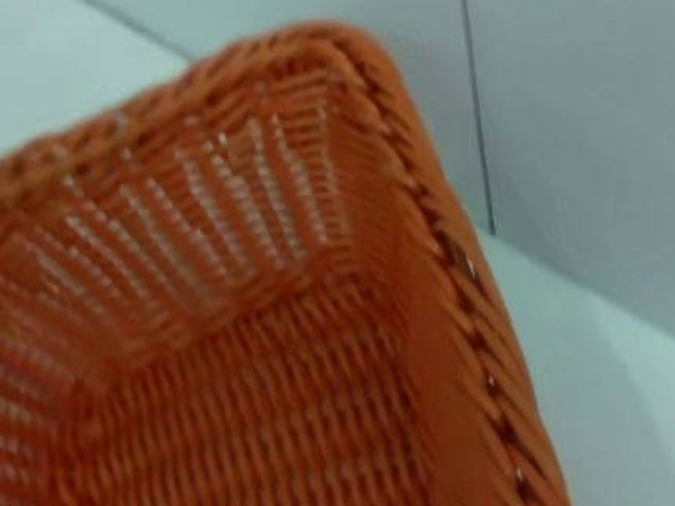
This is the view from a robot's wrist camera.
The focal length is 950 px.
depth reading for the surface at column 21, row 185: 0.332 metres
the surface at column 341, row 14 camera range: 0.374 metres
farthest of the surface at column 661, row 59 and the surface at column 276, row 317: the surface at column 276, row 317
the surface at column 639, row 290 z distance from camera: 0.340 metres
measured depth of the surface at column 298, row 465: 0.334 metres
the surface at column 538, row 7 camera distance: 0.288 metres
